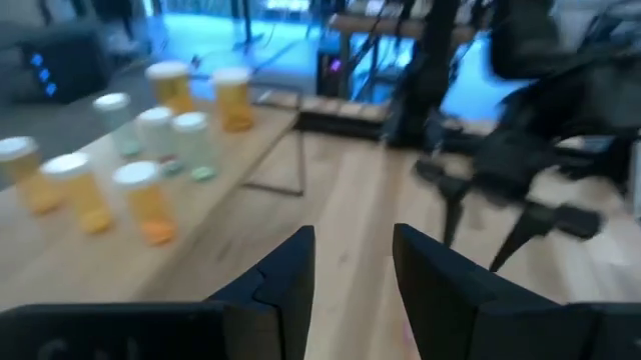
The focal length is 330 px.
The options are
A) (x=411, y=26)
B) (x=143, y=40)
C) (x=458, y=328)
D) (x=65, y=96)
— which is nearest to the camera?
(x=458, y=328)

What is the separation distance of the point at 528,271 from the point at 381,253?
19.3 centimetres

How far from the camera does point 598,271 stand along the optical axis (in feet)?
1.391

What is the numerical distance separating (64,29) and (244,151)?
3.259 metres

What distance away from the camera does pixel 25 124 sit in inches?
92.53

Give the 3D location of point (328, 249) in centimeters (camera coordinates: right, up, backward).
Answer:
(0.6, -9.1, -44.4)

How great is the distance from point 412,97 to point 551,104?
33.1cm

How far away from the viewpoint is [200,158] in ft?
1.029

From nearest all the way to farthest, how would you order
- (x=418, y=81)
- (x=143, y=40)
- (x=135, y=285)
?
(x=135, y=285)
(x=418, y=81)
(x=143, y=40)

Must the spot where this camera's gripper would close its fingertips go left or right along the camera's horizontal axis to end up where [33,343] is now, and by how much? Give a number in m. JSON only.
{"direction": "left", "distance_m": 0.044}

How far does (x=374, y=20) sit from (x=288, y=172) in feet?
5.000

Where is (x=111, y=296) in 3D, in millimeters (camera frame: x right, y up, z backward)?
(-138, -74, -209)

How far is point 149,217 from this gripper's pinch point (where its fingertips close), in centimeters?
18.4

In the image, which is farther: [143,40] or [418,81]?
[143,40]

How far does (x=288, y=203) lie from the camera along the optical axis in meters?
0.522

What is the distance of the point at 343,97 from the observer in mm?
2105

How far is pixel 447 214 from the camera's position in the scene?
357 millimetres

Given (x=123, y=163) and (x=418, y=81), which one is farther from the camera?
(x=418, y=81)

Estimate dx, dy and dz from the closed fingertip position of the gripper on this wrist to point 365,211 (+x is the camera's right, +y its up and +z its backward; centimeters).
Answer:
(5.5, -2.6, -40.1)

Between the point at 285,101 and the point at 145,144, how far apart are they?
521mm

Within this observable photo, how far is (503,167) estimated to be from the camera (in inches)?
11.24

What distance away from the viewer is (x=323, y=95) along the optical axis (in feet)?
8.586

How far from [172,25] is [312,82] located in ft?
8.966

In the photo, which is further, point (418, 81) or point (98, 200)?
point (418, 81)

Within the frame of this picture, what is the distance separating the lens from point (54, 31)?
255.4 cm

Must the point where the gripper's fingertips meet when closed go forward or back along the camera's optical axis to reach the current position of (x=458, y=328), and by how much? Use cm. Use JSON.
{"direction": "back", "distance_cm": 4.5}

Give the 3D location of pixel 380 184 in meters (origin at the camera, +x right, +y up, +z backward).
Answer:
(0.098, -0.003, -0.569)
